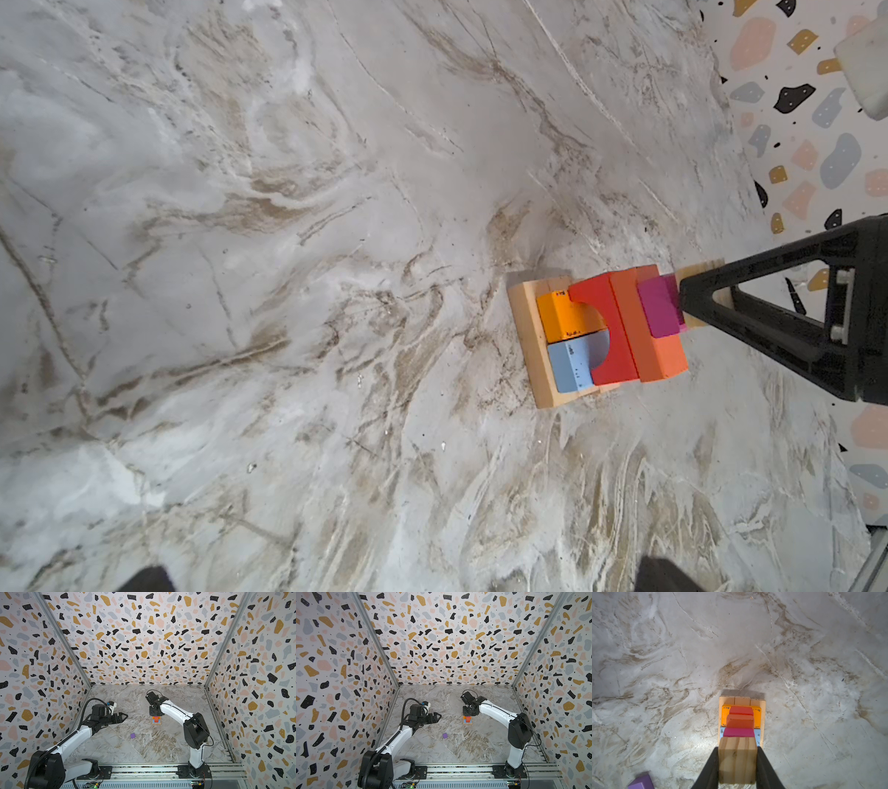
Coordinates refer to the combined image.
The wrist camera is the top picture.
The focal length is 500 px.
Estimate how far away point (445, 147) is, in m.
0.327
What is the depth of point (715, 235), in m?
0.542
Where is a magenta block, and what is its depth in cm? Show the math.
Position in the image: (659, 306)
Opposite edges: (653, 277), (667, 335)
Size in pixels = √((667 − 653)² + (335 − 277)²) = 60 px
True size ≈ 3.0 cm
Distance from the camera = focal length × true size ÷ size in pixels = 500 × 3.0 ÷ 60 = 25.0 cm
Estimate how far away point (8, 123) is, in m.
0.189
